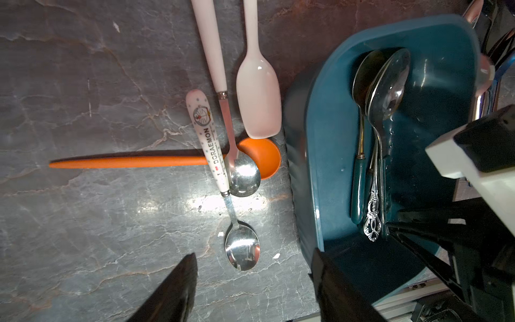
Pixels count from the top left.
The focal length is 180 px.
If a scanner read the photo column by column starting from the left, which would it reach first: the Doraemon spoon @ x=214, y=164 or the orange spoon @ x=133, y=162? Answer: The orange spoon.
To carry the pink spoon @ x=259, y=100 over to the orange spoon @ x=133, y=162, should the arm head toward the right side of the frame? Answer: No.
